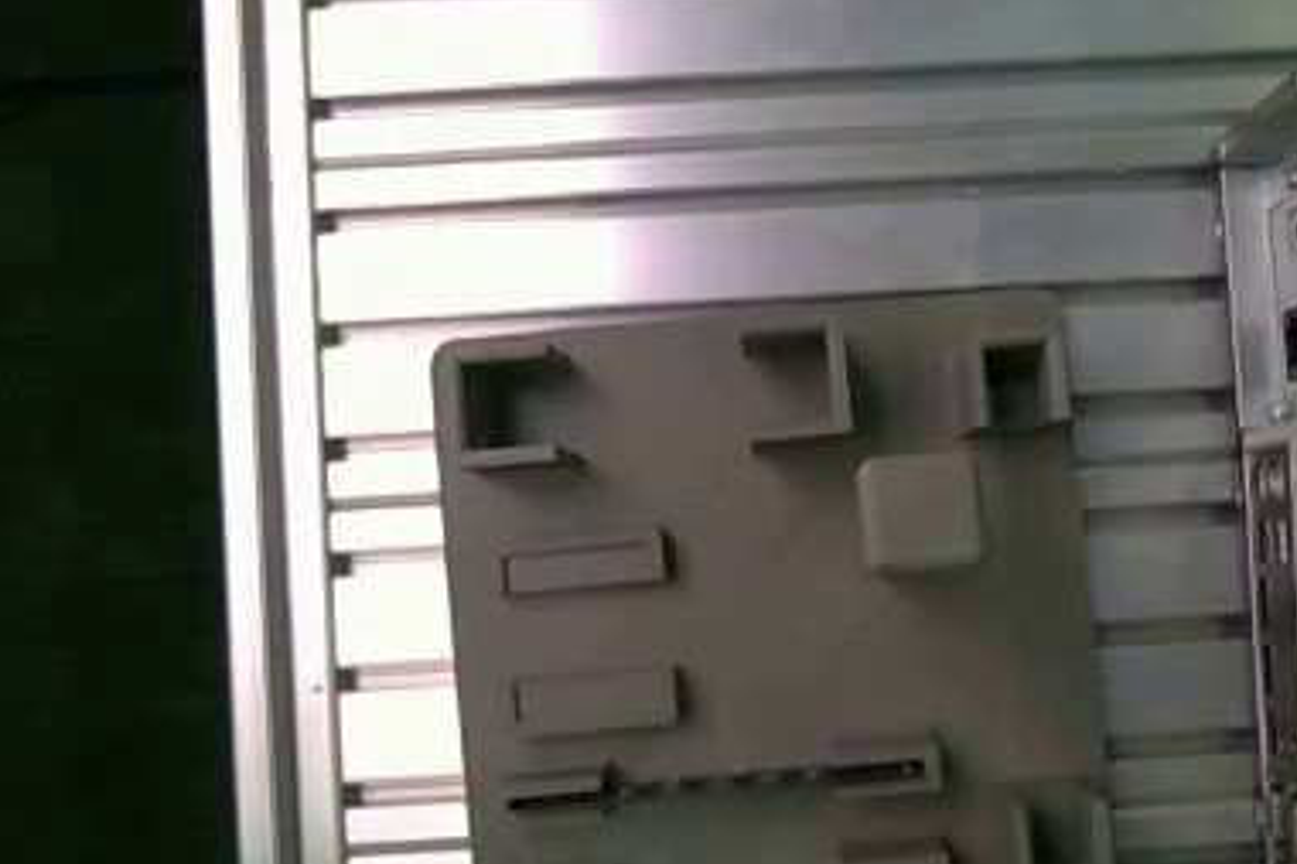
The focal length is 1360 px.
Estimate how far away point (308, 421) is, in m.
0.467
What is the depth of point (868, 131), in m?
0.475
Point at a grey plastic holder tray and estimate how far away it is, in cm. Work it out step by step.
Position in the image: (773, 636)
Edge pixels: (457, 644), (1086, 587)
Apparent span = sqrt((1086 - 457)**2 + (644 - 587)**2) = 632 px
Real span ~ 21.5 cm
Distance from the camera = focal length * real span / apparent span = 1360 * 21.5 / 632 = 46.3 cm
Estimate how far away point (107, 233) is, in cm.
129.4
